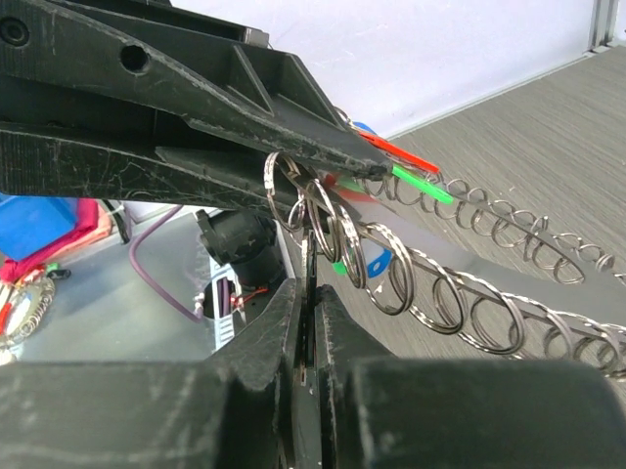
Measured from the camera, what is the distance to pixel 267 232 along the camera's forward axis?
0.533 meters

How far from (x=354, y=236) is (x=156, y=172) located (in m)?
0.070

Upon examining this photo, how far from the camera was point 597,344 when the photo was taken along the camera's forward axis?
0.087m

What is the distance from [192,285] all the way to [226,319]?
11.2 cm

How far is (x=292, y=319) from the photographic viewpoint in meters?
0.104

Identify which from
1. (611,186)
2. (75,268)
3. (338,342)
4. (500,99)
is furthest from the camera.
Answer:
(75,268)

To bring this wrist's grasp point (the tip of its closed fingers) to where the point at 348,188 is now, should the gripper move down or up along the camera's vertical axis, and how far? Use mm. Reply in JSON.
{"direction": "up", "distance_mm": 34}

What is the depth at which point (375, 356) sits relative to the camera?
81mm

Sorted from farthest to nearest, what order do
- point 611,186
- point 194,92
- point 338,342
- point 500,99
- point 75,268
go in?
point 75,268 → point 500,99 → point 611,186 → point 194,92 → point 338,342

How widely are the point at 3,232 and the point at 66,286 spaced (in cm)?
17.1

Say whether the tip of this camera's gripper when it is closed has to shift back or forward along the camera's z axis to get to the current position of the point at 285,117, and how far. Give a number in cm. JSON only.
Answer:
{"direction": "back", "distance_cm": 1.8}

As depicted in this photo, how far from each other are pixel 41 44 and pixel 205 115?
0.048m

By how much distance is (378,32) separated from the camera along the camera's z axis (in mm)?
744

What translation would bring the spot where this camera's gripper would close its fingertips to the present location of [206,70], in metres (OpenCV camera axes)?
(-0.036, -0.078, 0.001)

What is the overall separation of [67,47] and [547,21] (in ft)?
3.037

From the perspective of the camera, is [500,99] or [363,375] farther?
[500,99]

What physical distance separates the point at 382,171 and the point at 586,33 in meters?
0.964

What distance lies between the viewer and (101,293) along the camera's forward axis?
73.0 cm

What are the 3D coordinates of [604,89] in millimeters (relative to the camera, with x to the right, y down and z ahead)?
(486, -242, 697)

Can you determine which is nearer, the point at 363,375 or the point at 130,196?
the point at 363,375

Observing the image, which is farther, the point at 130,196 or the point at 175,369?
the point at 130,196

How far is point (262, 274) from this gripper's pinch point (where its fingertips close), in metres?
0.442

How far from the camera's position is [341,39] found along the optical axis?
73.6cm

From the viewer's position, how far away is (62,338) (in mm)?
675

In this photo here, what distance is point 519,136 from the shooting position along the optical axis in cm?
67.7

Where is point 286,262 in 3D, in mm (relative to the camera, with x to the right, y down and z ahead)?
(-40, 41, 627)

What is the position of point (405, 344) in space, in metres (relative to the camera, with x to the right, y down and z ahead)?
(0.104, 0.124, 0.474)
